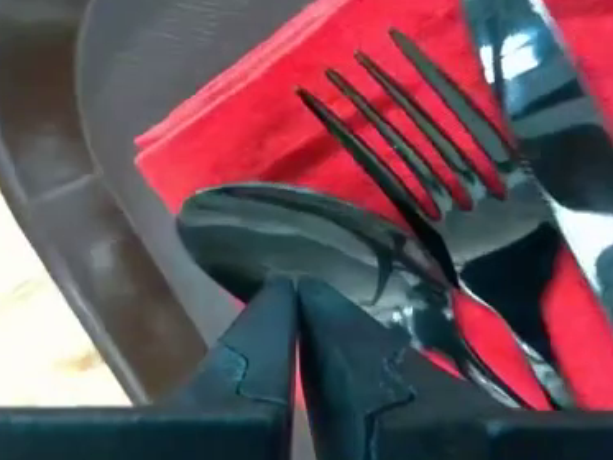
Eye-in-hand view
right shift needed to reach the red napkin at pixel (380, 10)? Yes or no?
Yes
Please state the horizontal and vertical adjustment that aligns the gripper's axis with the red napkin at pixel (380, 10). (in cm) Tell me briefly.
The gripper should go 1.4 centimetres right and 5.7 centimetres up.
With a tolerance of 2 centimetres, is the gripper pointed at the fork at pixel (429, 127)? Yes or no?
No
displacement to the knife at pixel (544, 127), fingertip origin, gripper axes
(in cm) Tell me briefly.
That's 4.2 centimetres right, 3.7 centimetres up and 0.3 centimetres back.
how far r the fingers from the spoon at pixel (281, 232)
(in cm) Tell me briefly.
1.6 centimetres.
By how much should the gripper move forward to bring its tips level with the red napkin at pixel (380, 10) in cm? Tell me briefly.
1.0 centimetres along the approach axis.
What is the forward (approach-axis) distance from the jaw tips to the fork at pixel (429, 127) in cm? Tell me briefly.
Approximately 0.7 centimetres.
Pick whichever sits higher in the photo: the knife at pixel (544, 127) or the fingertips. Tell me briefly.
The knife at pixel (544, 127) is higher in the photo.
